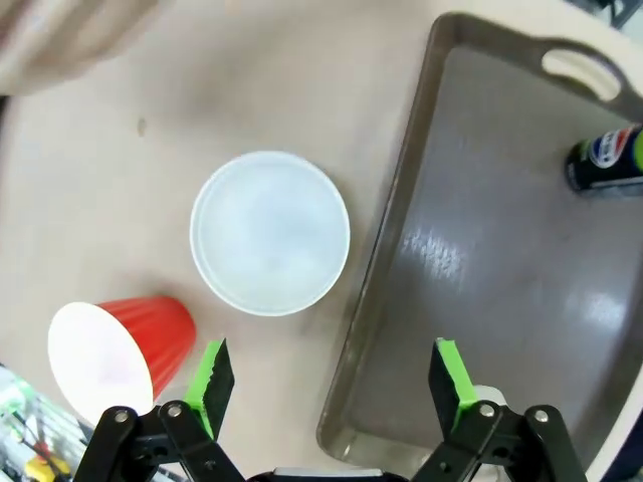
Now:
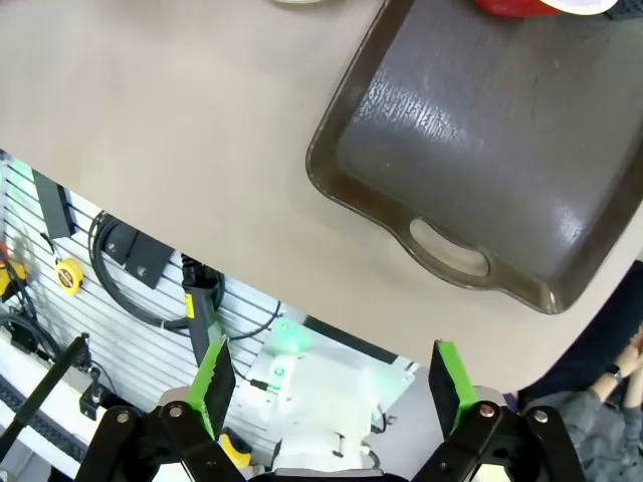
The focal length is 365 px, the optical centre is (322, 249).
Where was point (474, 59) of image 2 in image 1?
[458, 310]
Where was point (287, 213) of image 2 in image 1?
[309, 465]
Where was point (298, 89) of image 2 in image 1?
[298, 370]
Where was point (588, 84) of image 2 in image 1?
[575, 286]
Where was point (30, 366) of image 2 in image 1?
out of view
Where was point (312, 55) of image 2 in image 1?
[304, 338]
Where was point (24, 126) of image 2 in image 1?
[50, 375]
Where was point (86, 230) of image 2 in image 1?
hidden
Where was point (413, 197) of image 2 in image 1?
[419, 439]
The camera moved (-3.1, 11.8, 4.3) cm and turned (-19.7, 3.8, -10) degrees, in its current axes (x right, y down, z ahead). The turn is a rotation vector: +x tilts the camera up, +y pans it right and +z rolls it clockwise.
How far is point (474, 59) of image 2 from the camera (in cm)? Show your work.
In image 1: (458, 310)
Lens distortion: too large to triangulate
Estimated depth ≈ 24.1 cm
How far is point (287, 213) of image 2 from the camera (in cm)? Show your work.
In image 1: (309, 465)
Lens distortion: too large to triangulate
Estimated depth ≈ 31.5 cm
